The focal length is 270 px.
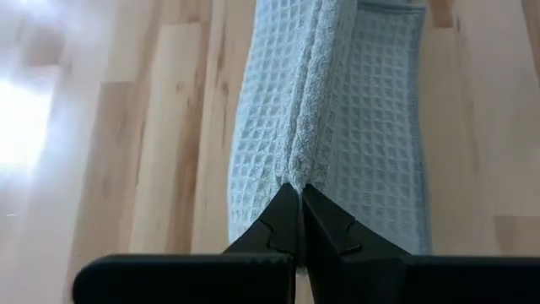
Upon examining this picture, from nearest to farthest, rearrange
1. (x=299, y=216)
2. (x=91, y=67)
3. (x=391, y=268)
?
(x=391, y=268)
(x=299, y=216)
(x=91, y=67)

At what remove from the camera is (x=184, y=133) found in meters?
0.20

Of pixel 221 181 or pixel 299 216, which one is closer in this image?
pixel 299 216

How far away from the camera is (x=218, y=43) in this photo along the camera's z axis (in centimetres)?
22.3

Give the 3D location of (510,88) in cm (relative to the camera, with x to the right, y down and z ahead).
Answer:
(16.6, -4.7, 18.9)

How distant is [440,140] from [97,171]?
0.25 m

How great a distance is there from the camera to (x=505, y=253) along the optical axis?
0.537 ft

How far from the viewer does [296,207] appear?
0.08 metres

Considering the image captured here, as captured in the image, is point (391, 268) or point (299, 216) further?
point (299, 216)

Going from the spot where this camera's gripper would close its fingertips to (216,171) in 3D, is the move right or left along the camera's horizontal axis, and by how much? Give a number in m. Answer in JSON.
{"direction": "left", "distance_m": 0.050}

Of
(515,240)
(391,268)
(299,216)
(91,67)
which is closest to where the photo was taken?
(391,268)

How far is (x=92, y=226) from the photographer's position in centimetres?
19.4

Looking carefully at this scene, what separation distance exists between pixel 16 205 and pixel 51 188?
2.9 cm

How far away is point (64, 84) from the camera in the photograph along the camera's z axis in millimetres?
229

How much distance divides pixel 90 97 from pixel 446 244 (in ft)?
0.93

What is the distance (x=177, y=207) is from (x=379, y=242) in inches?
6.23

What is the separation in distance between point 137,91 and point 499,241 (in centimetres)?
27.3

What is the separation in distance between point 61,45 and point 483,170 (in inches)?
13.76

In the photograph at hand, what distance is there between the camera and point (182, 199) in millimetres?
192

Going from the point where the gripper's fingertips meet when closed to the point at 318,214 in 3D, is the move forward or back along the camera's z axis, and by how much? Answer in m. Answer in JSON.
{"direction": "back", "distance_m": 0.031}

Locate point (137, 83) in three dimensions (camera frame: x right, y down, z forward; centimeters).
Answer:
(-10.9, -5.9, 22.1)

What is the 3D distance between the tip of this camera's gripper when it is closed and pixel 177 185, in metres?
0.12

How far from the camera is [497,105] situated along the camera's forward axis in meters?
0.19

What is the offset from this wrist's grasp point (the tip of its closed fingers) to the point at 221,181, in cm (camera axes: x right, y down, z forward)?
(-4.6, -0.1, 8.3)

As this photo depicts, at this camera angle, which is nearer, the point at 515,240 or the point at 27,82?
the point at 515,240

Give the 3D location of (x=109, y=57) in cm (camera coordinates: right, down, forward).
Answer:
(-13.8, -8.4, 23.0)

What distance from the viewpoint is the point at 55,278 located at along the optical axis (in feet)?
0.61
